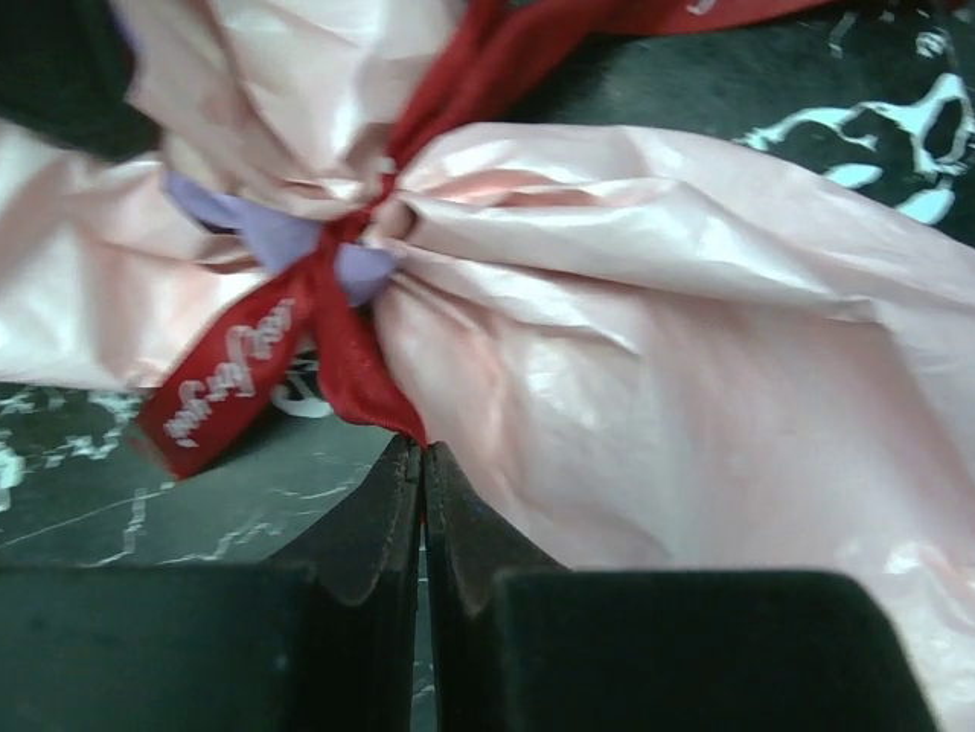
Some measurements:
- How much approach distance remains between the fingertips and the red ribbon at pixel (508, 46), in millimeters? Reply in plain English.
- Counting only the direction the gripper points, the red ribbon at pixel (508, 46) is ahead of the jaw tips by 76 mm.
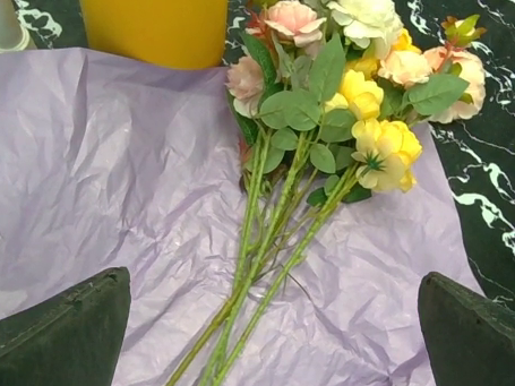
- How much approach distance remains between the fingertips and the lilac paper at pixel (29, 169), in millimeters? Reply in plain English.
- Counting only the direction the gripper points, the lilac paper at pixel (29, 169) is ahead of the jaw tips by 180 mm.
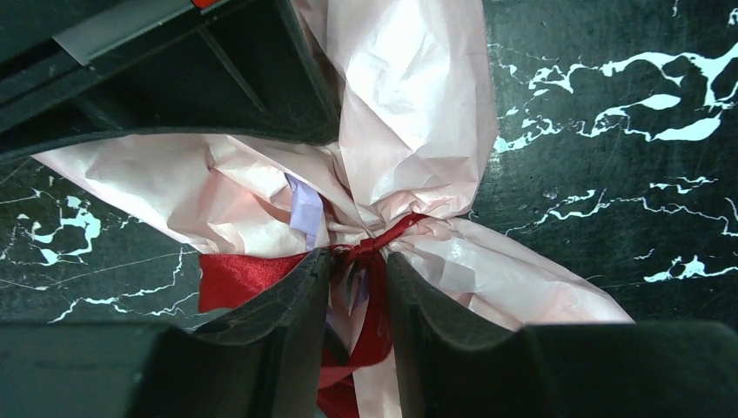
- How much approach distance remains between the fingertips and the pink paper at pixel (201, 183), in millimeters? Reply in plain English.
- Counting only the direction the gripper points, the pink paper at pixel (201, 183) is ahead of the jaw tips by 23 mm.
